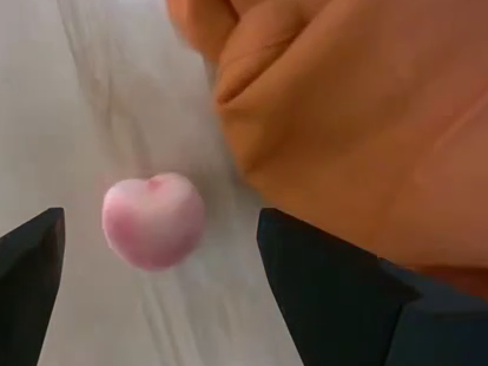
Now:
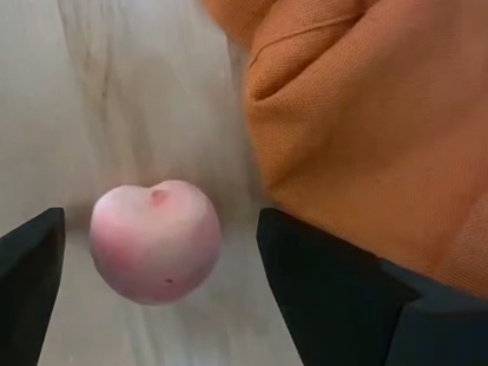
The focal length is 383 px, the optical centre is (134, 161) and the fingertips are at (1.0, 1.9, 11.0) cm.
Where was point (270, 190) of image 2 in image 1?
[246, 176]
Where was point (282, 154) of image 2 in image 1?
[250, 145]
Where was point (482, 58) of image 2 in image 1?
[411, 59]
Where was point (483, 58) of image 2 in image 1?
[412, 59]
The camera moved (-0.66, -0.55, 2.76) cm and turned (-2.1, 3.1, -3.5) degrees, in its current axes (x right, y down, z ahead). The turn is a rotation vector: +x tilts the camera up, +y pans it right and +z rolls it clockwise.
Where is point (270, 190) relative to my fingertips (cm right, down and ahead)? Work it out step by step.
In image 1: (246, 176)
Lens distortion: small
Corrected for the turn = (246, 176) rotated by (2.1, -3.1, 3.5) degrees = (223, 168)
Shift in x = 223 - 270 = -47 px
Pixels from centre = 223 - 134 = 89 px
Depth = (focal length * move right - pixels from centre * move ahead) / shift = (383 * (-0.66) - 89 * 2.76) / (-47) = (-252.78 - 245.64) / (-47) = -498.42 / (-47) = 10.6 cm
Right of the camera = (x - centre x) * depth / focal length = (270 - 134) * 10.6 / 383 = 3.8 cm
Down from the camera = (y - centre y) * depth / focal length = (190 - 161) * 10.6 / 383 = 0.8 cm
Offset = (right, down, depth) - fingertips = (3.8, 0.8, 10.6) - (1.0, 1.9, 11.0) = (2.8, -1.1, -0.4) cm
Would the fingertips close on that exact spot? maybe
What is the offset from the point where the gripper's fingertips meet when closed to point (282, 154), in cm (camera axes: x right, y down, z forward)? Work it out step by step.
In image 1: (250, 145)
Lens distortion: small
Corrected for the turn = (250, 145) rotated by (2.1, -3.1, 3.5) degrees = (229, 138)
Shift in x = 229 - 282 = -53 px
Pixels from centre = 229 - 134 = 95 px
Depth = (focal length * move right - pixels from centre * move ahead) / shift = (383 * (-0.66) - 95 * 2.76) / (-53) = (-252.78 - 262.2) / (-53) = -514.98 / (-53) = 9.7 cm
Right of the camera = (x - centre x) * depth / focal length = (282 - 134) * 9.7 / 383 = 3.7 cm
Down from the camera = (y - centre y) * depth / focal length = (154 - 161) * 9.7 / 383 = -0.2 cm
Offset = (right, down, depth) - fingertips = (3.7, -0.2, 9.7) - (1.0, 1.9, 11.0) = (2.7, -2.1, -1.3) cm
Would the fingertips close on that exact spot? no
